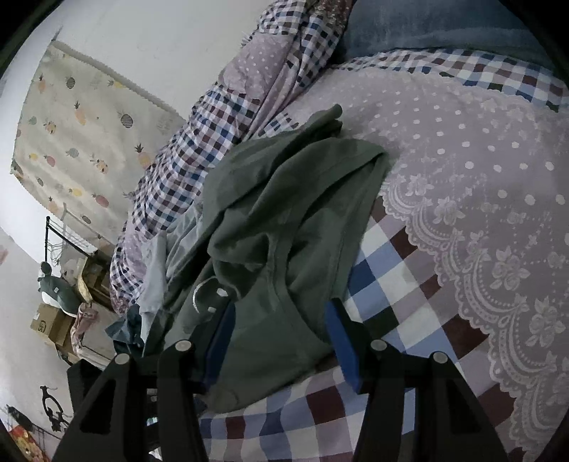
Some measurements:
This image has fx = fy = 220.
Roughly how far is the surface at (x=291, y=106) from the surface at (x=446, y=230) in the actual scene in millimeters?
598
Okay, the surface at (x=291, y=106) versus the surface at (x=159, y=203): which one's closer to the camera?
surface at (x=291, y=106)
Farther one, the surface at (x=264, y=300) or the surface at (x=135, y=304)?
surface at (x=135, y=304)
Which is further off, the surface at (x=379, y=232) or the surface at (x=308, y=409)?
surface at (x=379, y=232)
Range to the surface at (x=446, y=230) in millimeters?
124
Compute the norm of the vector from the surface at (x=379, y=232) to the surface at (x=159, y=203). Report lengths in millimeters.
760
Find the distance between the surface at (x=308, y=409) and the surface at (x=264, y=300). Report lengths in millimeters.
103
